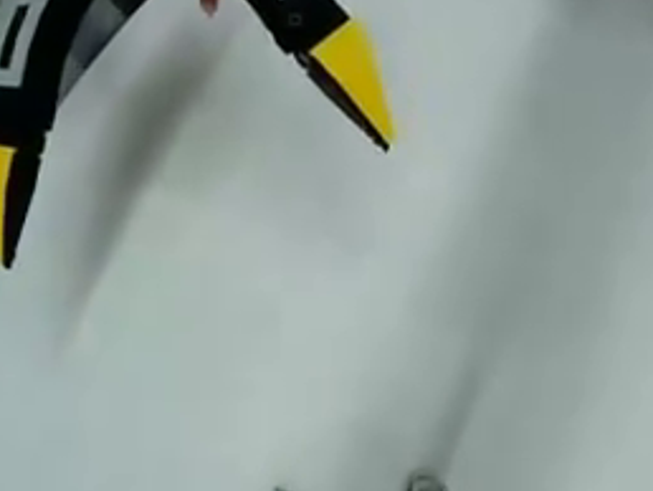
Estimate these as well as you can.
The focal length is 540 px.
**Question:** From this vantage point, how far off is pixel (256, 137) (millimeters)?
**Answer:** Depth: 284 millimetres.

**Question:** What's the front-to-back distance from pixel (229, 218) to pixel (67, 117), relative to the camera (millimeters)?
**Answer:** Just about 42 millimetres.

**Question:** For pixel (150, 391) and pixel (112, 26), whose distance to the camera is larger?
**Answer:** Pixel (112, 26) is more distant.

